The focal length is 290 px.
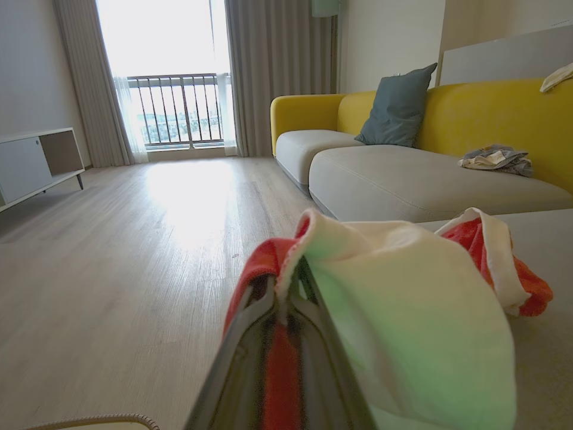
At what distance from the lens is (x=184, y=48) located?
10.750ft

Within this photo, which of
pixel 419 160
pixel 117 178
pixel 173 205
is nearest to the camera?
pixel 419 160

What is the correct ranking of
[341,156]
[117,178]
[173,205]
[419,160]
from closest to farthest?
[419,160]
[341,156]
[173,205]
[117,178]

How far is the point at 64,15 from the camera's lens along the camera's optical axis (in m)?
2.77

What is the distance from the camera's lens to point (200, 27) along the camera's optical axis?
323.2cm

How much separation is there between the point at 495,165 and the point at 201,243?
1.18m

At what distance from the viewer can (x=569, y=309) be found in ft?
1.11

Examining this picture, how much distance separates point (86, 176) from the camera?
2911mm

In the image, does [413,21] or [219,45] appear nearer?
[413,21]

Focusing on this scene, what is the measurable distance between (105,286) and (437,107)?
1651mm

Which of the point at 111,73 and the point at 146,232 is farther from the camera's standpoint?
the point at 111,73

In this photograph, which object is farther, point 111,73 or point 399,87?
point 111,73

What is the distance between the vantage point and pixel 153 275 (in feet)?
3.76

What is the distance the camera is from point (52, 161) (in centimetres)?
202.8

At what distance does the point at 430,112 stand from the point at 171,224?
1478 millimetres

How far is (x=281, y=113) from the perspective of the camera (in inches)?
110.05

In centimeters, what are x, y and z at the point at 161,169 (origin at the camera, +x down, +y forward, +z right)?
(-45.7, 301.8, -128.1)

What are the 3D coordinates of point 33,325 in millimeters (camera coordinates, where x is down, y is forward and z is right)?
(347, 891, -790)

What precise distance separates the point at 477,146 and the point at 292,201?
3.343ft

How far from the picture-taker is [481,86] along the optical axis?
1.23 meters

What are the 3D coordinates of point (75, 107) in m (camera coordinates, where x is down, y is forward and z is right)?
(-1.126, 3.016, -2.205)

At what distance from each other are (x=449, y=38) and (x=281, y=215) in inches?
60.47

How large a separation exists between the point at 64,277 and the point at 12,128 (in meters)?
1.72
